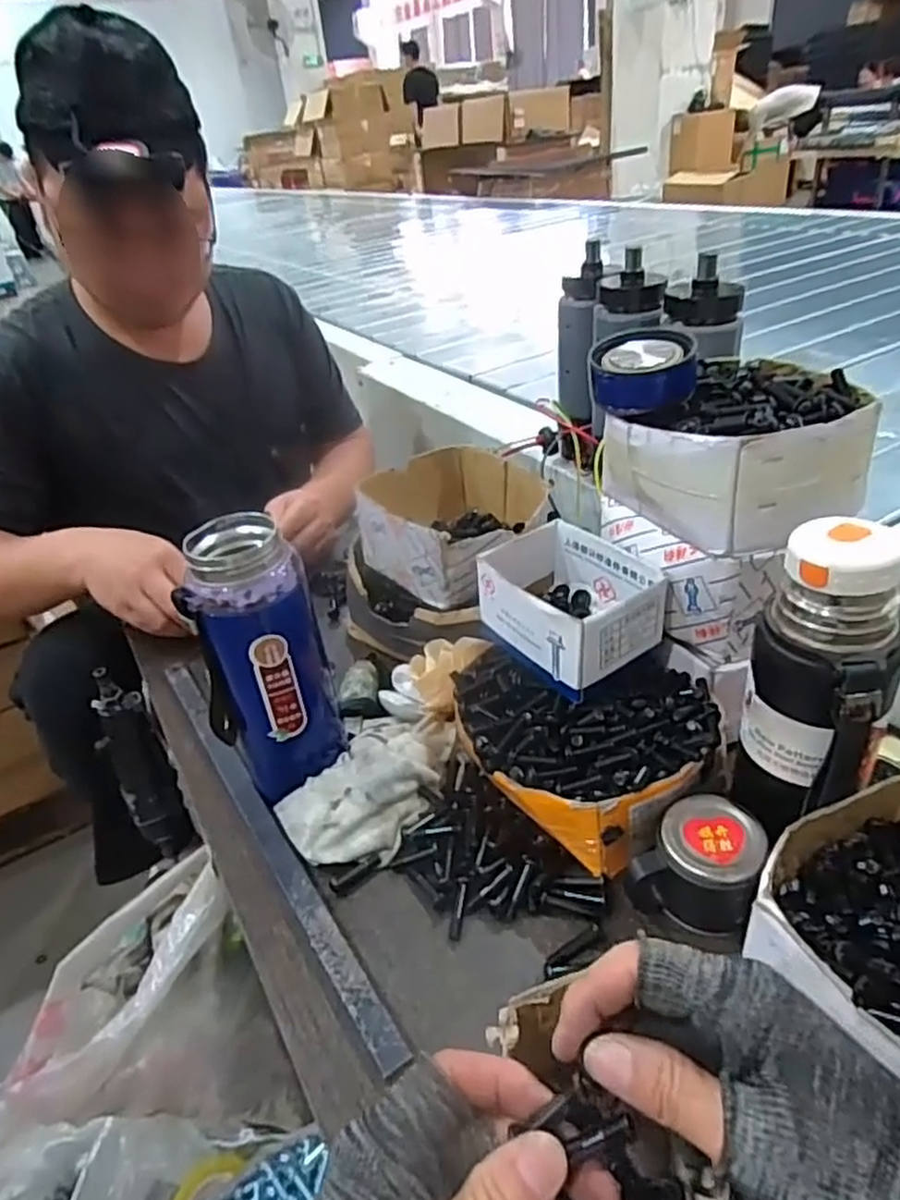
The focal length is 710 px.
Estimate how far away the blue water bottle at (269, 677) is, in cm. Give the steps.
Edge pixels: (216, 518), (298, 788)
Physical size ≈ 20.2 cm
Size in pixels = √((298 − 216)² + (788 − 518)²) = 282 px
Distance = focal length × physical size / size in pixels = 710 × 20.2 / 282 = 50.9 cm
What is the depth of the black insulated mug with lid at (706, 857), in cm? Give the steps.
Edge pixels: (724, 797), (681, 927)
Physical size ≈ 8.5 cm
Size in pixels = √((724 − 681)² + (927 − 797)²) = 137 px
Distance = focal length × physical size / size in pixels = 710 × 8.5 / 137 = 44.1 cm
